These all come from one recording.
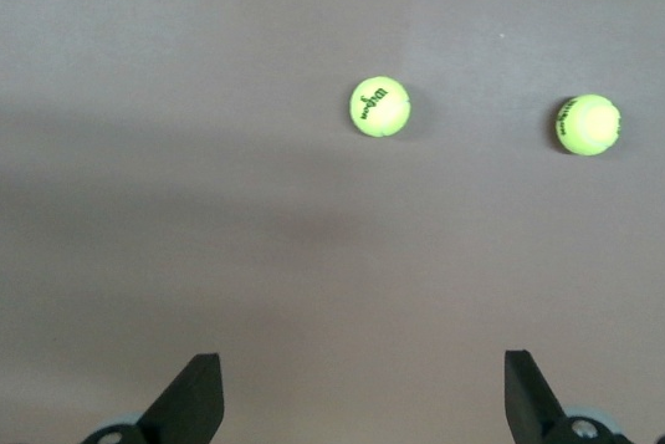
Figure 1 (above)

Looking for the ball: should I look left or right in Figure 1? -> Right
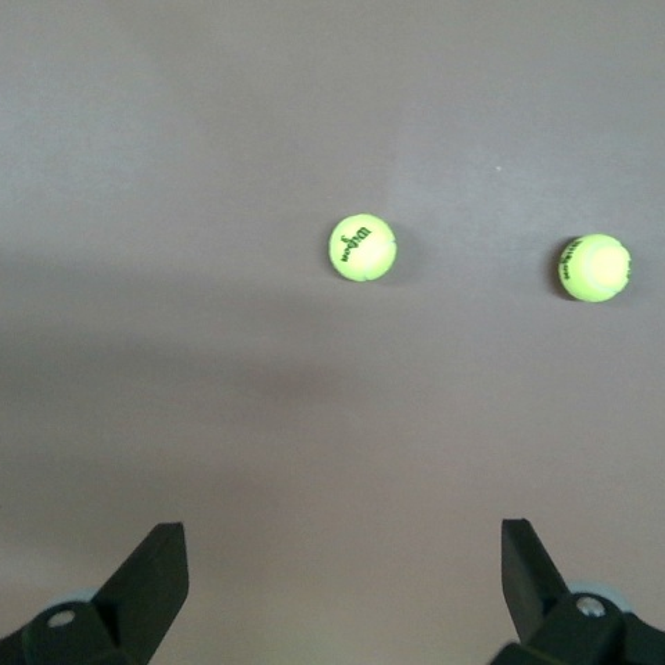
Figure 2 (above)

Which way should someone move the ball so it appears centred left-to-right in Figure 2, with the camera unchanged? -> Left
